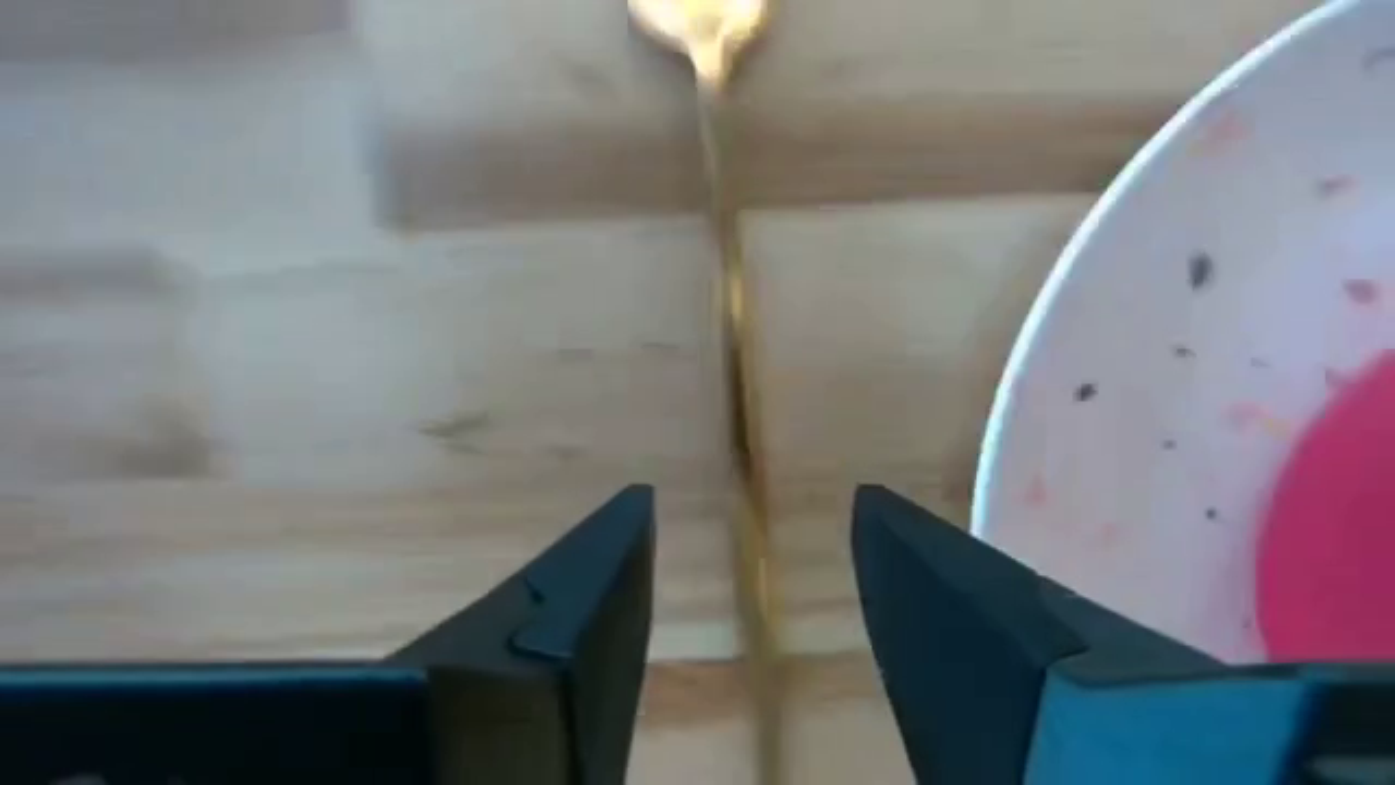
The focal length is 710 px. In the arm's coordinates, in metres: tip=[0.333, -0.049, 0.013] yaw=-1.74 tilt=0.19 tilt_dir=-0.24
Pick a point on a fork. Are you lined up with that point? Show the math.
Fork: pixel (731, 347)
Where the gripper would land: (753, 470)
Gap right in the image ~ -0.004 m
Gap up in the image ~ 0.025 m
Image right, in the arm's axes = (cos(yaw), sin(yaw)) = (cos(-1.74), sin(-1.74)) = (-0.168, -0.986)
Image up, in the arm's axes = (-sin(yaw), cos(yaw)) = (0.986, -0.168)
Move = gap right * image right + gap up * image up = -0.004 * (-0.168, -0.986) + 0.025 * (0.986, -0.168) = (0.025, 0.000) m
Target = tip + move = (0.333, -0.049) + (0.025, 0.000) = (0.358, -0.049) m
Distance to move = sqrt(0.025**2 + 0.000**2) = 0.025 m
Lined up (within 0.02 m)? 0.025 >= 0.02, so no
